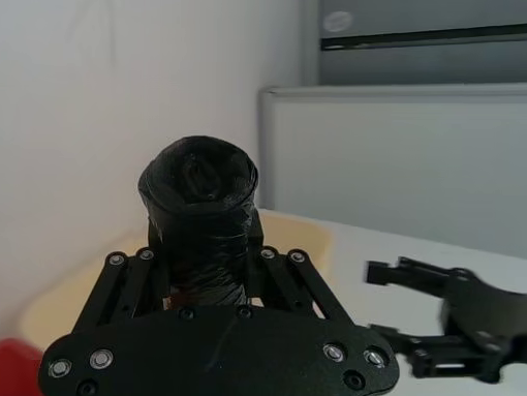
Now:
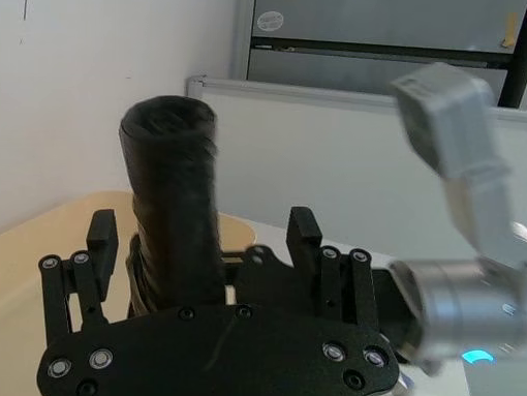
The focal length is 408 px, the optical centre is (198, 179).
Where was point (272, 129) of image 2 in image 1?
[349, 131]
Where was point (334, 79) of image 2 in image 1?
[413, 67]
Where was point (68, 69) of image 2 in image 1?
[154, 110]
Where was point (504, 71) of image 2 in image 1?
out of view
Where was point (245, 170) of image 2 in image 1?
[326, 172]
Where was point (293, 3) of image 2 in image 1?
out of view
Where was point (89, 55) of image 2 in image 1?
[170, 94]
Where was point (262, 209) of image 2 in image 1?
[348, 208]
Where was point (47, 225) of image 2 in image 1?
hidden
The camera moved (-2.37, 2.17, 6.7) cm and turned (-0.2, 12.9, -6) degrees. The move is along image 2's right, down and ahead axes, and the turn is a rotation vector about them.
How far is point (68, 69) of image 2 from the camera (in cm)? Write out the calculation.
Match in image 1: (154, 110)
Lens distortion: small
With the camera's turn undone = (154, 110) rotated by (0.2, -12.9, 6) degrees = (65, 96)
Shift in y = 96 - 69 = 27 px
Pixels from centre = 96 - 179 = -83 px
Depth = (focal length · move down - pixels from centre · move ahead) / shift = (408 · 2.17 - (-83) · 6.7) / 27 = (885.36 - (-556.1)) / 27 = 1441.46 / 27 = 53.4 cm
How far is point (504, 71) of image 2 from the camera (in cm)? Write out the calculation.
Match in image 1: out of view, so can't triangulate
Depth ≈ 94.7 cm
